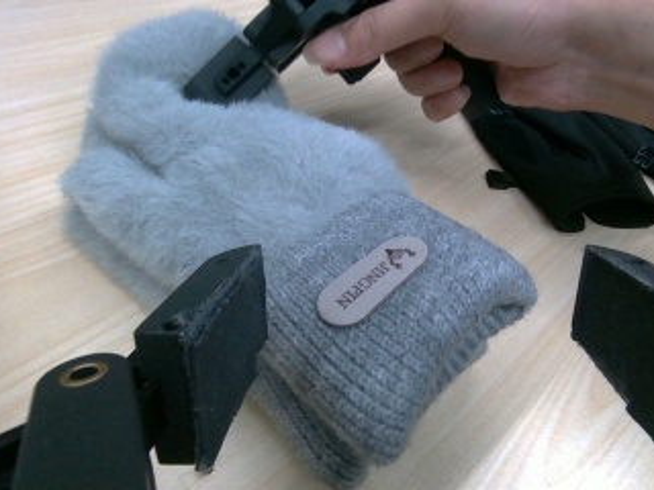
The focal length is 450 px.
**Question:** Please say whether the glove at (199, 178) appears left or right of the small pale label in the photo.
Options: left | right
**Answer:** left

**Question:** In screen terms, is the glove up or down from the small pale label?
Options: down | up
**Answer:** up

